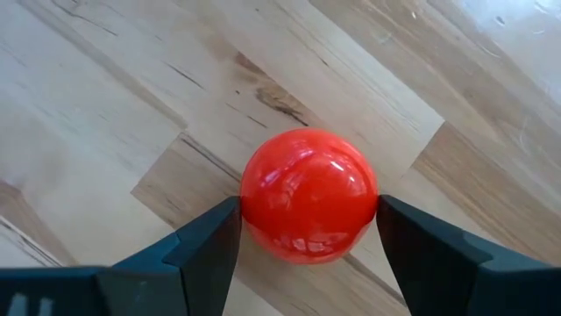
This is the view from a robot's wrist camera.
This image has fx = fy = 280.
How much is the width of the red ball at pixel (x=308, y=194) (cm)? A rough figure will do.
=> ~5 centimeters
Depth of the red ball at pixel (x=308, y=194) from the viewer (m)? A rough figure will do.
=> ~0.10 meters
